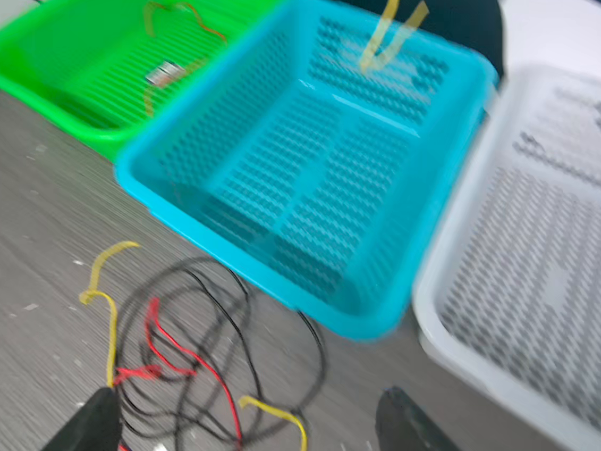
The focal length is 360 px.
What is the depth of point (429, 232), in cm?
27.2
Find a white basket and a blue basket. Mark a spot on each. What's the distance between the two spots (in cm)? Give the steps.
White basket: at (598, 297), depth: about 35.1 cm
Blue basket: at (299, 162), depth: about 44.7 cm
Gap in the image plane: about 31.2 cm
Depth gap = 44.7 - 35.1 = 9.6 cm
Total distance = sqrt(gap in the image plane^2 + depth gap^2) = sqrt(31.2^2 + 9.6^2) = 32.6 cm
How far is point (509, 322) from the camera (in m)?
0.34
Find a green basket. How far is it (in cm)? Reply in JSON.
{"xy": [73, 58], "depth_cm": 50.6}
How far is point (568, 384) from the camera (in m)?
0.31
